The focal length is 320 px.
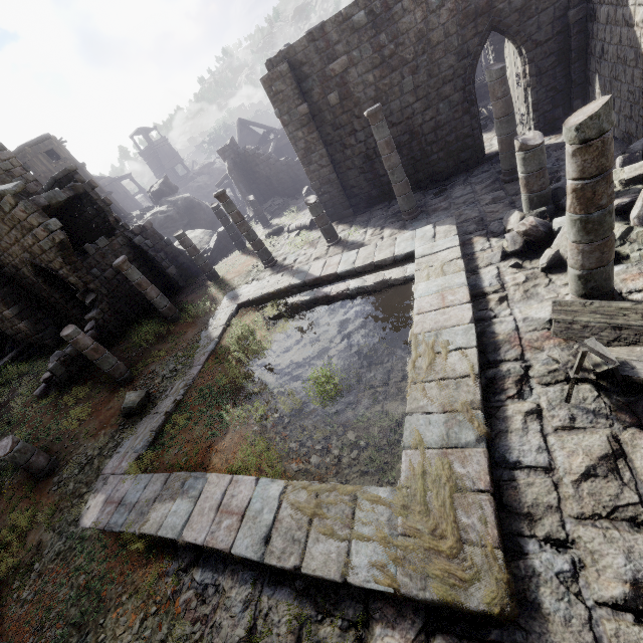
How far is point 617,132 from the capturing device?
942cm

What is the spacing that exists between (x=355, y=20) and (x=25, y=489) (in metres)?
18.0

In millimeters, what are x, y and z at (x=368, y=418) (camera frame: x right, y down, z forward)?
(973, 2019, 6695)

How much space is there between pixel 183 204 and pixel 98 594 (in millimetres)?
27936

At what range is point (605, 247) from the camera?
4.92m

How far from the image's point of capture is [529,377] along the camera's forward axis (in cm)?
541

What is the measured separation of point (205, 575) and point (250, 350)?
257 inches

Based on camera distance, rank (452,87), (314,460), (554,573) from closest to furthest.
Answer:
(554,573) → (314,460) → (452,87)

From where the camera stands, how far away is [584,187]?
448 cm

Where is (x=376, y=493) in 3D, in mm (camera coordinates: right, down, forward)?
(830, 2613, 4875)

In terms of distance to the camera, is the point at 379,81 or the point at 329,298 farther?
the point at 379,81

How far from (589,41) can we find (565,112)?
207cm

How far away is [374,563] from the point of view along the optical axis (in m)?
4.21

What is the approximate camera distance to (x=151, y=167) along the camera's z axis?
50406 millimetres

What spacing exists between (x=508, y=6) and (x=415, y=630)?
15793 millimetres

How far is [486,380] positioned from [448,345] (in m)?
0.94

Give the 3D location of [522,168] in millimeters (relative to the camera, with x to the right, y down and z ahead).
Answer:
(4699, -3574, 7500)

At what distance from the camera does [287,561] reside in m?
4.72

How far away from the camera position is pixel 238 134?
3266cm

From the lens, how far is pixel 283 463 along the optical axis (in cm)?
672

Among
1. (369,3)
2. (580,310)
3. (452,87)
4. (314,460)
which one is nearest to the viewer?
(580,310)

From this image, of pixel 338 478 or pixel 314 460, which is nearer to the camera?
pixel 338 478
